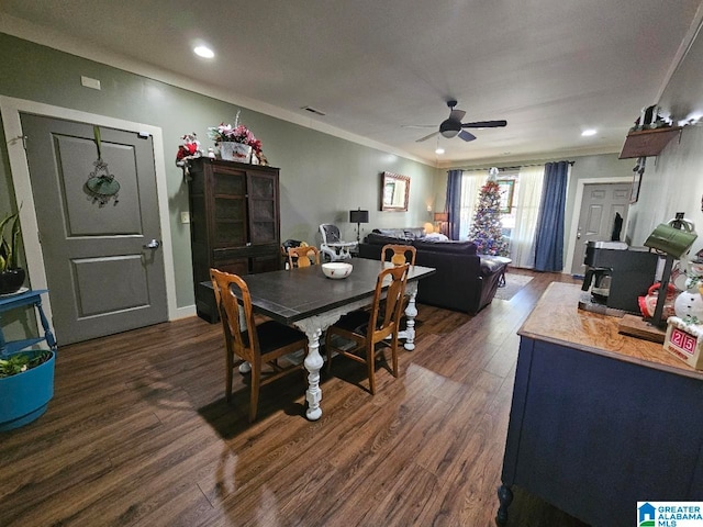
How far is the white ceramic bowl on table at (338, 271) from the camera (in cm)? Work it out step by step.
Opposite edges: (321, 269), (352, 269)
Real size ≈ 24.1 cm
Apparent size = 352 - 321 = 31 px
Focal length ≈ 290 px
Depth = focal length × real size / apparent size = 290 × 24.1 / 31 = 225.5 cm
